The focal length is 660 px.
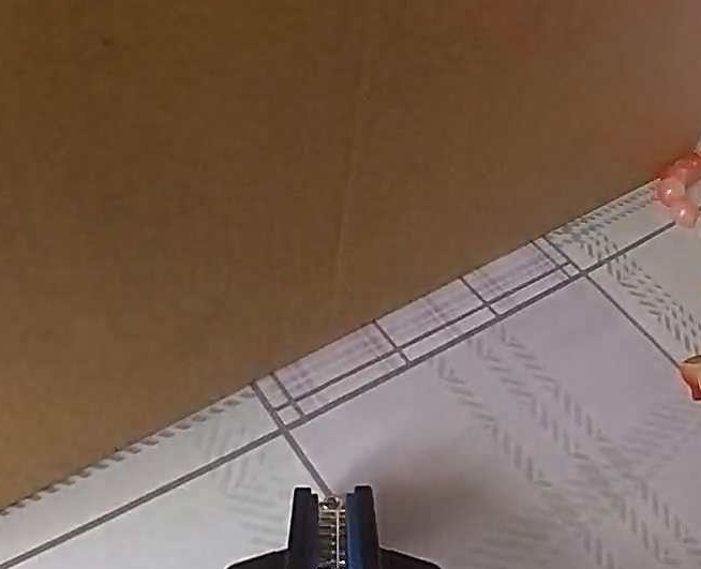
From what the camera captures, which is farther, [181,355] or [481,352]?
[481,352]

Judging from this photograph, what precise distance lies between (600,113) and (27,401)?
0.489 feet

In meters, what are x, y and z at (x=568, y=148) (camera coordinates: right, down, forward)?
(0.057, -0.036, 0.163)

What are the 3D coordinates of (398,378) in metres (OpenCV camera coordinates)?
(0.011, 0.022, 0.154)

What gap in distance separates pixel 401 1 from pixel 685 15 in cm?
10.4

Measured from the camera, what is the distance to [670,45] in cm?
15.8

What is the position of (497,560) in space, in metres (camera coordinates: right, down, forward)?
(0.031, 0.056, 0.124)

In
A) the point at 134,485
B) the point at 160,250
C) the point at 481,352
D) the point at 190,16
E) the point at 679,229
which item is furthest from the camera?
the point at 679,229

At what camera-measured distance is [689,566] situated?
124 millimetres

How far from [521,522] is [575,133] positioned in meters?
0.096

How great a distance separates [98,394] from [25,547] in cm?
3.9

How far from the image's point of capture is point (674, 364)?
164mm

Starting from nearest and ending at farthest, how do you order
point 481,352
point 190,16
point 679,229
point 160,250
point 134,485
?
point 190,16, point 160,250, point 134,485, point 481,352, point 679,229

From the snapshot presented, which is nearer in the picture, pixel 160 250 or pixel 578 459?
pixel 160 250

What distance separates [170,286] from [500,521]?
8.2 cm

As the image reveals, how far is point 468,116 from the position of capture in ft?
0.417

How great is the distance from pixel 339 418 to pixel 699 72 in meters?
0.156

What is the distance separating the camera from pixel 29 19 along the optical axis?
6.3 cm

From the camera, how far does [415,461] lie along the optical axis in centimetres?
13.9

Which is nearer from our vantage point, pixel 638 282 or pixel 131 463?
pixel 131 463

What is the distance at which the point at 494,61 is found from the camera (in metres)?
0.119

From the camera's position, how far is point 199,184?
0.097 metres

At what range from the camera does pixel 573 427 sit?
0.149m
